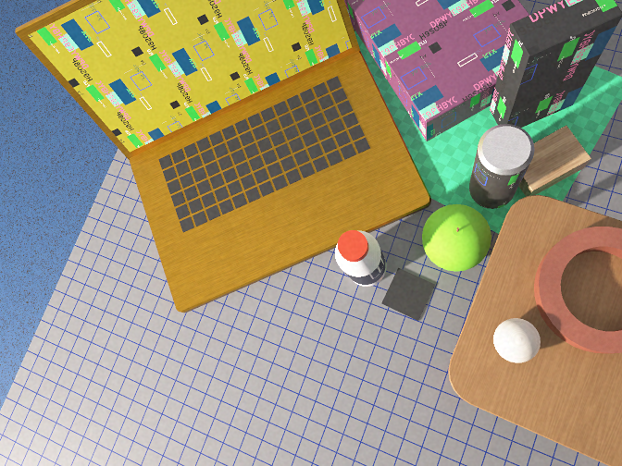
Along the camera's viewing axis, the box seen at 551,58 is 53 cm out.
The spot at 426,194 sits 67 cm from the camera.
The spot at 538,255 and the spot at 426,194 are 17 cm apart.
The distance between the lens and the spot at 24,144 is 165 cm.
The straight-line distance between the box seen at 551,58 and the bottle seen at 360,257 is 26 cm.
In this image, the depth of the bottle seen at 360,257 is roughly 55 cm.
